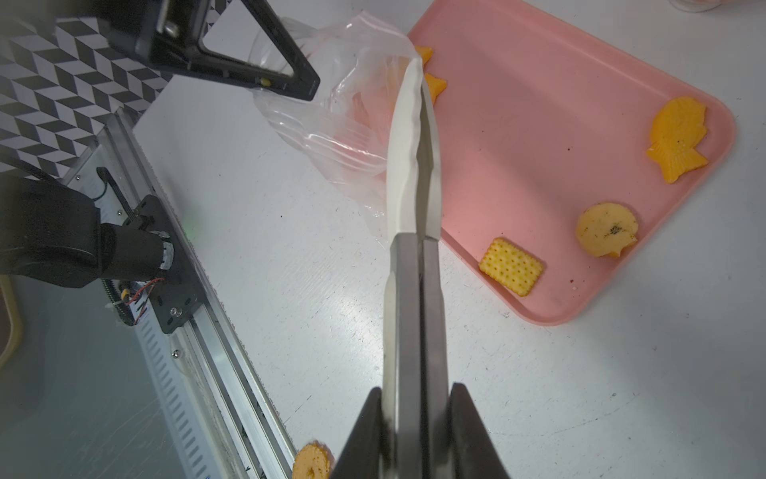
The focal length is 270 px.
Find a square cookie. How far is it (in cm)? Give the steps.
Position in the image: (510, 266)
Endpoints: (500, 283), (522, 249)
Apparent size = sqrt((522 - 500)^2 + (283 - 249)^2) = 40 px
Actual size: about 3.5 cm
Depth = focal length * actual size / apparent size = 270 * 3.5 / 40 = 23.6 cm
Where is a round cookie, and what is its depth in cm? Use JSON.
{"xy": [607, 227], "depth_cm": 21.7}
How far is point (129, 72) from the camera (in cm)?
44.6
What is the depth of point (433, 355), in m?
0.08
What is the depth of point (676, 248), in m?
0.21
